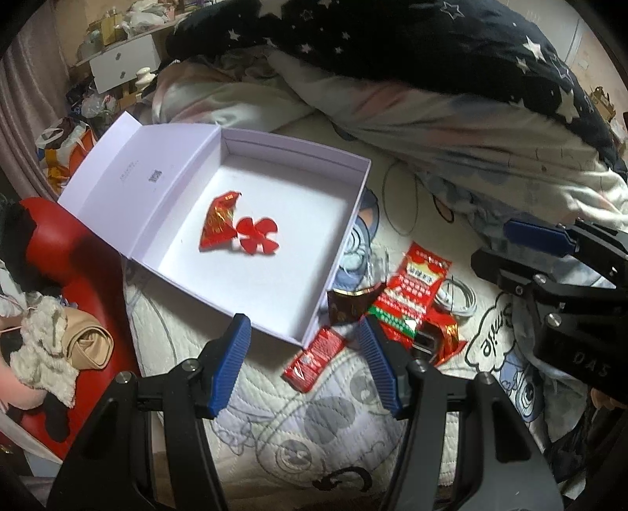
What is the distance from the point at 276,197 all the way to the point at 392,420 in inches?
12.28

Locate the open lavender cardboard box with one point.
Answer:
(337, 252)

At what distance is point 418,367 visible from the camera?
0.238 feet

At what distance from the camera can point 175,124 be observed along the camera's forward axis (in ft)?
1.057

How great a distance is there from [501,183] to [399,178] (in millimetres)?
158

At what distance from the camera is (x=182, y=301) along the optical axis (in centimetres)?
25.9

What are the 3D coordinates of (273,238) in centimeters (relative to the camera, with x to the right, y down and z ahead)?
(-4.1, -1.9, 29.4)

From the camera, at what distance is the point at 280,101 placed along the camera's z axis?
1.123 feet

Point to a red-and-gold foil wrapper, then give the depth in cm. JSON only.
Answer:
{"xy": [219, 225], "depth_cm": 27.8}

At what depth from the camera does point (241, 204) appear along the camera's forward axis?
31.5cm

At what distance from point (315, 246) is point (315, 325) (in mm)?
93

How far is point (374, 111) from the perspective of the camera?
291 millimetres

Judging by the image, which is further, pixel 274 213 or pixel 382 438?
pixel 274 213

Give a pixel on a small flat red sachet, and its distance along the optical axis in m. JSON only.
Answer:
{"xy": [314, 359], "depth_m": 0.241}

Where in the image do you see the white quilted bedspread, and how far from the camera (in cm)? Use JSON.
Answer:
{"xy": [274, 432], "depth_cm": 20.4}

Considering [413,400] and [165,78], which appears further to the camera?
[165,78]

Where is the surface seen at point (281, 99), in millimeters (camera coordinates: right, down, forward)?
(-43, -256, 342)

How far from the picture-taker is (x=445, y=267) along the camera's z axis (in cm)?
26.3

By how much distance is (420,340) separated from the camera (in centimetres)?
21.6

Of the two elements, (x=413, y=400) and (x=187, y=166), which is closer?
(x=413, y=400)

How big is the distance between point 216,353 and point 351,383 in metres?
0.195
